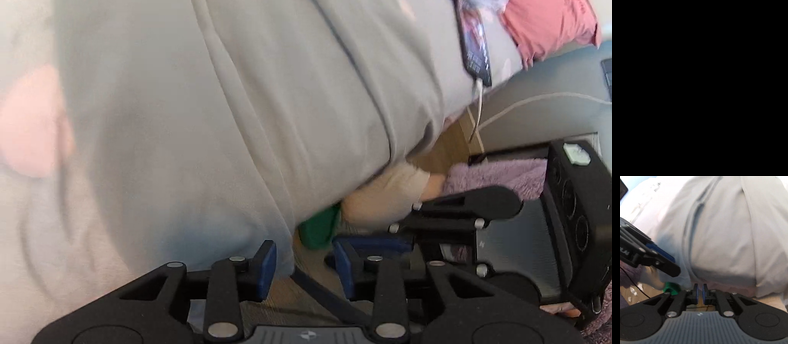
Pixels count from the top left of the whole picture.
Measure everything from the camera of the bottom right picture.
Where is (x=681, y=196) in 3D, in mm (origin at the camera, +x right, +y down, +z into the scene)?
(-65, -189, 236)

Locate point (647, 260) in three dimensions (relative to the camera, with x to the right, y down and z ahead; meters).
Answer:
(-0.061, 0.001, 0.094)

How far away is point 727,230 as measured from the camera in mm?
140

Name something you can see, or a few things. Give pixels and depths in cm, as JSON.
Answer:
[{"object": "grey garment", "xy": [728, 234], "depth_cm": 13.8}]

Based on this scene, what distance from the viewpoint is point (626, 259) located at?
0.074m

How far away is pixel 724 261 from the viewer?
13.7 cm

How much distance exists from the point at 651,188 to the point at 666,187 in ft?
0.522

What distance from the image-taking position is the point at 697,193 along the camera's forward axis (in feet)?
0.669

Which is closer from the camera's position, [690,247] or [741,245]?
[741,245]

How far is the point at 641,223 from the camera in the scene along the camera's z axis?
30.1 centimetres

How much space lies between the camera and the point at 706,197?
184mm

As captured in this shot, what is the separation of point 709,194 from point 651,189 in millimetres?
475

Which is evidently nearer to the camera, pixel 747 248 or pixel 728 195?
pixel 747 248

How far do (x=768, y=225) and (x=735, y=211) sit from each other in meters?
0.059

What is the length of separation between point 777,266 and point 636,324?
0.167 metres

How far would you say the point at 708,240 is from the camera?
0.486ft

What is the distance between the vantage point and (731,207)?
149mm
